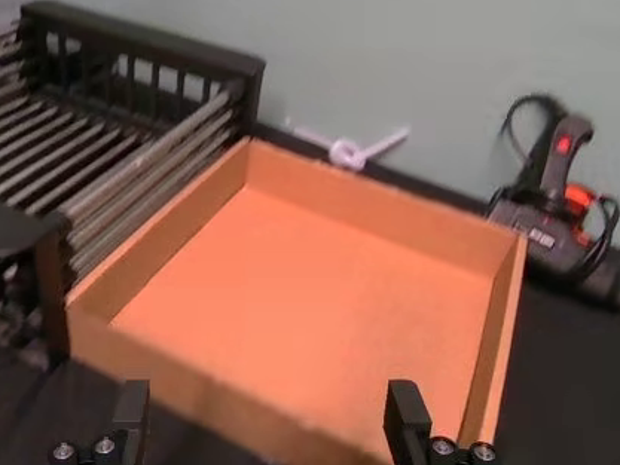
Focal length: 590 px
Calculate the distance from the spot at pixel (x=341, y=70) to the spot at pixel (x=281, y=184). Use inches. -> Approx. 4.7in.
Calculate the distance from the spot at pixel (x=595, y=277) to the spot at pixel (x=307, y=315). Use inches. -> Approx. 7.4in.
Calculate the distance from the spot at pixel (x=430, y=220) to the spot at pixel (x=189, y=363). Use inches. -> Approx. 8.2in.
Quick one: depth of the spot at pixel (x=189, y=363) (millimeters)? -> Approx. 257mm.
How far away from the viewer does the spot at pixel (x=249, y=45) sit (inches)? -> Approx. 20.0in.
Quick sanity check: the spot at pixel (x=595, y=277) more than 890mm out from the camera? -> No.
